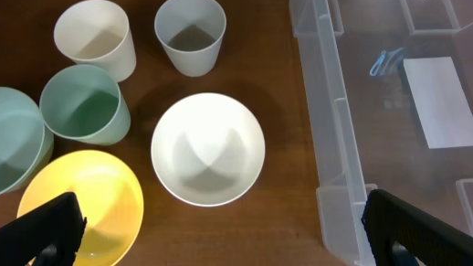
Q: Should someone push the white cup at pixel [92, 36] rightward, as the camera sees it, to bring it within the gripper's reach?
A: Yes
Q: Would the yellow bowl at pixel [86, 173] have to move rightward in the picture to reach its centre?
A: Yes
